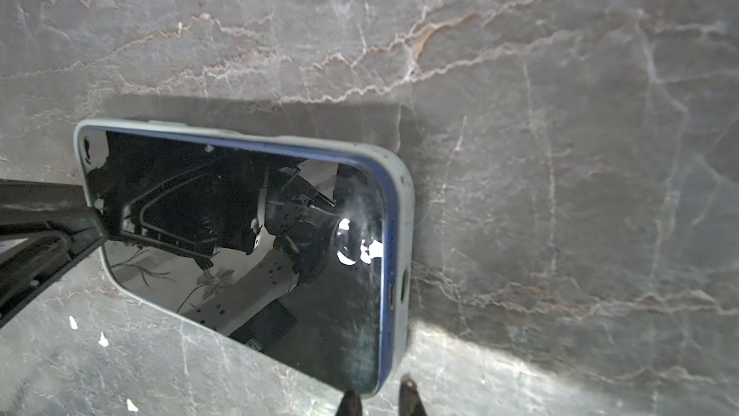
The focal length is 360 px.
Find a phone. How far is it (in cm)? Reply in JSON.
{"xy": [261, 232], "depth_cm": 11.4}
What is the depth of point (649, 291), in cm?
8.6
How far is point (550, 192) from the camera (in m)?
0.090
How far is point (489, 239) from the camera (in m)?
0.099
